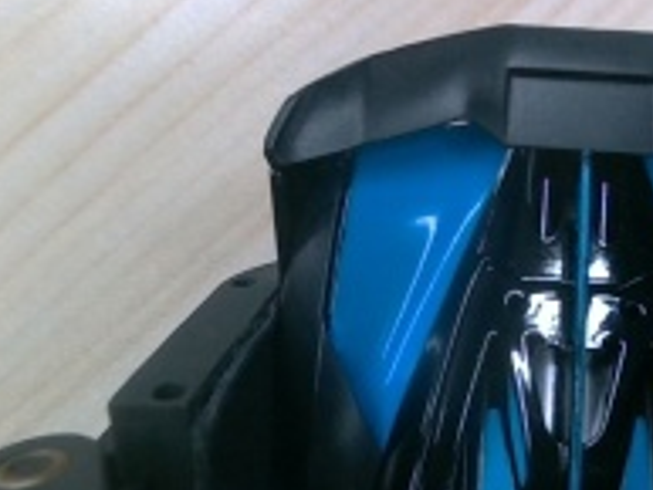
Operator: Could you estimate how far the car at [580, 272] is from the camera? Use metres. Reply in plain English.
Robot: 0.073 meters, roughly.
Operator: Could you estimate how far pixel [319, 315] is from the camera? Use metres. Reply in plain English.
Robot: 0.080 meters, roughly.
Operator: Could you estimate how far pixel [157, 245] is from the camera? Use metres. Reply in plain English.
Robot: 0.141 meters, roughly.
Operator: Could you estimate how far pixel [644, 96] is from the camera? Use metres. Reply in plain English.
Robot: 0.071 meters, roughly.
Operator: Could you estimate how far pixel [130, 76] is from the camera? Use metres. Reply in plain English.
Robot: 0.156 meters, roughly.
Operator: Could you estimate how far pixel [556, 231] is from the camera? Use metres. Reply in plain English.
Robot: 0.074 meters, roughly.
Operator: Is it more than 0.1 meters from the camera to pixel [519, 170]? True or false?
Robot: False
